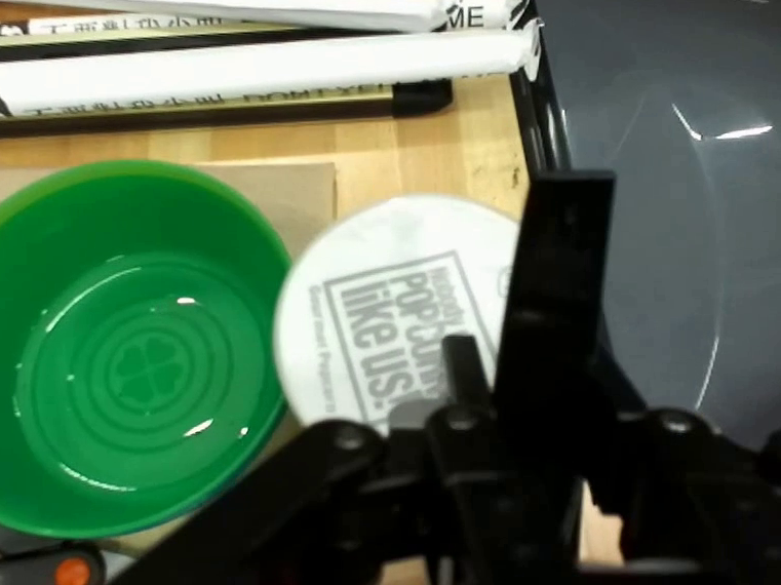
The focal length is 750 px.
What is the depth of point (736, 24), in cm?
32.3
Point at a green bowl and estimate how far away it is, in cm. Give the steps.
Location: (96, 404)
Endpoints: (90, 537), (101, 163)
Size in the image = sqrt((101 - 90)^2 + (537 - 163)^2) = 374 px
Real size: about 12.0 cm
Depth = focal length * real size / size in the image = 750 * 12.0 / 374 = 24.1 cm
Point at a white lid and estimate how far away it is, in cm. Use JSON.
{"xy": [397, 281], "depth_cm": 19.7}
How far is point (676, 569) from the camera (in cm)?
9.6
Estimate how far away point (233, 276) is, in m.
0.277
